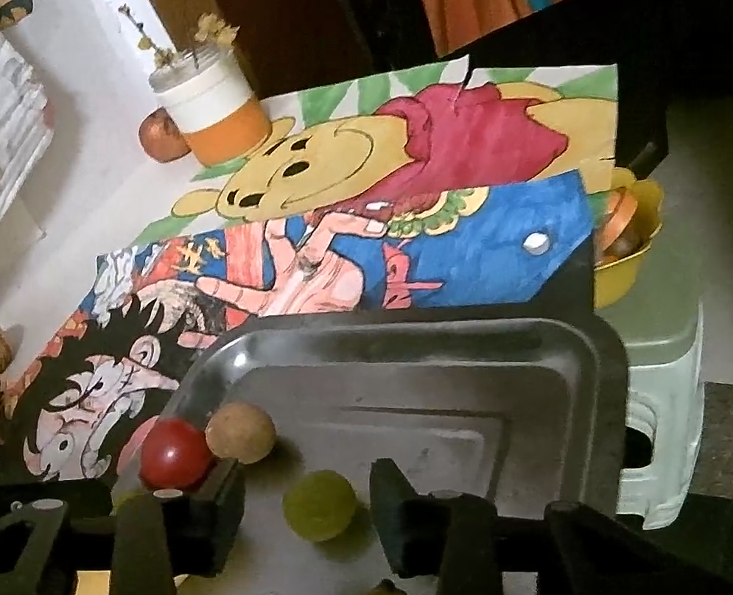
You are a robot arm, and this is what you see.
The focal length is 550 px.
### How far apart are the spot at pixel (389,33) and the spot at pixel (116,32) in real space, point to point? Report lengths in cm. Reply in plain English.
Straight-line distance, the spot at pixel (389,33) to the spot at pixel (116,32): 38.3 cm.

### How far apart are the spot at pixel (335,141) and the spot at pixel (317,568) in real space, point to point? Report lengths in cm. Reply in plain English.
Straight-line distance, the spot at pixel (335,141) to the spot at pixel (317,568): 35.4 cm.

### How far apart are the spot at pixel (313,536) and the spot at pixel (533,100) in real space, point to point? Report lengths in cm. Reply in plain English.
Straight-line distance, the spot at pixel (313,536) to the spot at pixel (533,100): 34.8 cm.

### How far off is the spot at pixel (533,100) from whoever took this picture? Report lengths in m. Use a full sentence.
The depth of the spot at pixel (533,100) is 0.390 m.

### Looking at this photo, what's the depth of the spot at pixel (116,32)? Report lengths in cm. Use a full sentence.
The spot at pixel (116,32) sits 55.3 cm from the camera.

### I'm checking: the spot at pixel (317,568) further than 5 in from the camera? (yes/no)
Yes.

